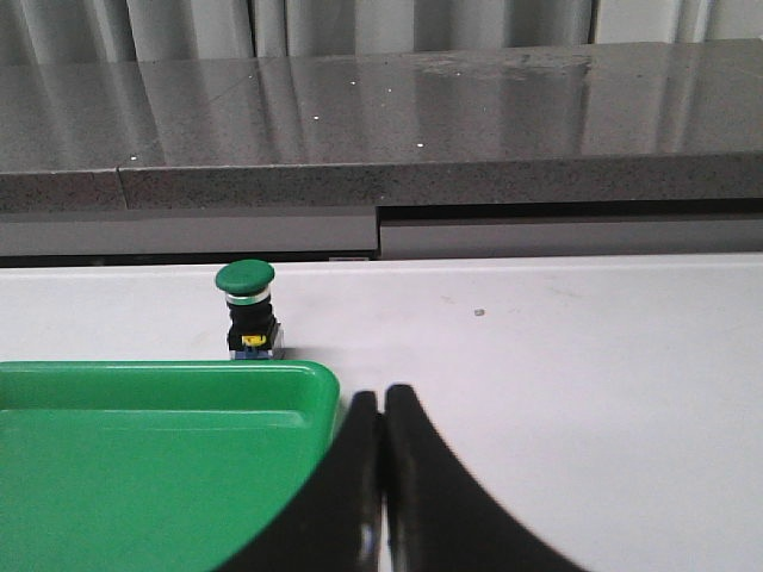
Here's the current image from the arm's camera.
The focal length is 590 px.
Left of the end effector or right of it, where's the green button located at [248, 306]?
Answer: left
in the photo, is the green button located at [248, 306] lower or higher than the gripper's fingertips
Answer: higher
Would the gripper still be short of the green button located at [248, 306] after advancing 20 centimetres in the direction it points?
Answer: yep
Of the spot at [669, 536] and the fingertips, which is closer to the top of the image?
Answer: the fingertips
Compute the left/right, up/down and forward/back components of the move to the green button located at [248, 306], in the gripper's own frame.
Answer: left by 8.8 centimetres; down by 8.3 centimetres; forward by 24.9 centimetres
